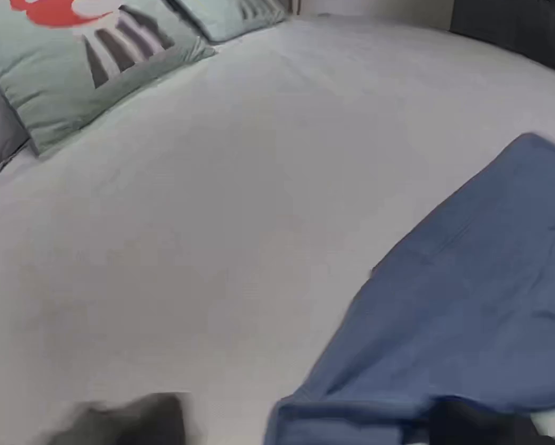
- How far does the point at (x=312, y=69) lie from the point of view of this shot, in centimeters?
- around 46.0 cm
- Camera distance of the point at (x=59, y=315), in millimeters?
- around 172 mm
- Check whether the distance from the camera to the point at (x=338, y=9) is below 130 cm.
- no
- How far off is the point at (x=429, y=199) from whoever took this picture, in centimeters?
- around 22.1 cm
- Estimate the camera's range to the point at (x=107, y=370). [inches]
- around 5.7 in
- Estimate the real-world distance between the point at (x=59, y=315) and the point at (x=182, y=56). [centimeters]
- around 51.1 cm
